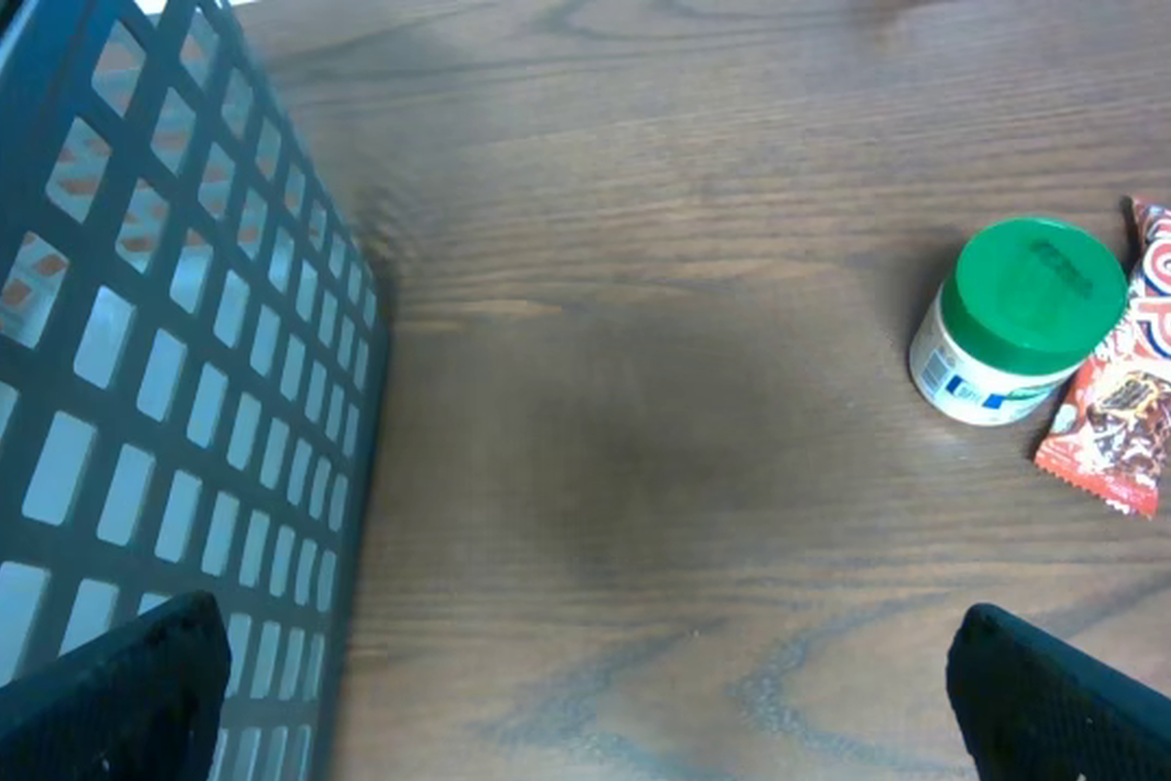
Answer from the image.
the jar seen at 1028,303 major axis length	10 cm
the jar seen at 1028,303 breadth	6 cm
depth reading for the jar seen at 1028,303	29 cm
